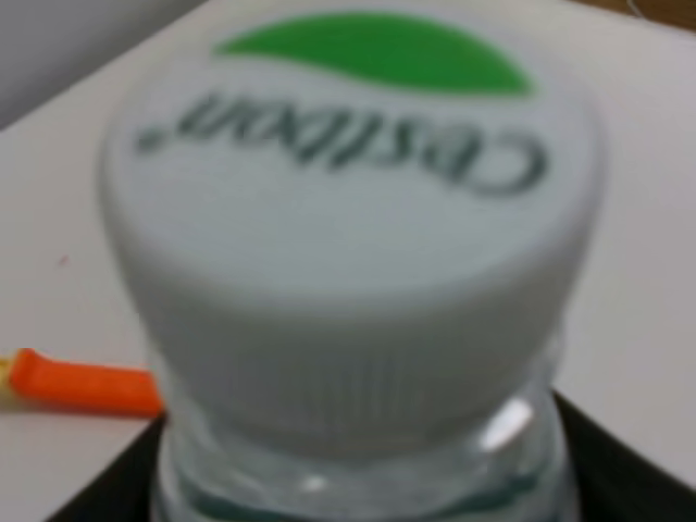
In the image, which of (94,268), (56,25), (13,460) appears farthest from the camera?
(56,25)

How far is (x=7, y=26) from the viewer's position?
32.4 cm

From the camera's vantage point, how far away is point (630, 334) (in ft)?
0.716

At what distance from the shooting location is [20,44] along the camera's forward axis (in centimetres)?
32.9

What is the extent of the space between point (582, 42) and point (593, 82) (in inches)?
1.63

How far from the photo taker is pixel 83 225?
264mm

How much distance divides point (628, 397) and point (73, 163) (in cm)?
23.8

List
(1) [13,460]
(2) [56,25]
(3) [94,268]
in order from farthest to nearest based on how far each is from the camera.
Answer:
(2) [56,25]
(3) [94,268]
(1) [13,460]

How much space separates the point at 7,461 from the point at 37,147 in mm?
153

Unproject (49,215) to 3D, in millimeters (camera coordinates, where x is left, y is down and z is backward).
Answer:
(121, -19, -265)

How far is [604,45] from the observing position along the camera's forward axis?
35.8 cm

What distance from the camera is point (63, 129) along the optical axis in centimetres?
30.5

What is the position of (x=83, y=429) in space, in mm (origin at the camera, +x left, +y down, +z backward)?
(82, 50, -202)

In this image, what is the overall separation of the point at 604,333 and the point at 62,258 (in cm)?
19.6

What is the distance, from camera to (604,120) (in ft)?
1.011

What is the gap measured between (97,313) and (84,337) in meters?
0.011

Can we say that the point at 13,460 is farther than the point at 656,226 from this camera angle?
No

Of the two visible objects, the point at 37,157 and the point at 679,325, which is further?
the point at 37,157

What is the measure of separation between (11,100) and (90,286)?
0.153 meters

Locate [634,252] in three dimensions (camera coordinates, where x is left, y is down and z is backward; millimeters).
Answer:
(-103, -4, -245)

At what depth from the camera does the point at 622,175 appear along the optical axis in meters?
0.280

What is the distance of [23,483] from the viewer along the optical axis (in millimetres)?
189
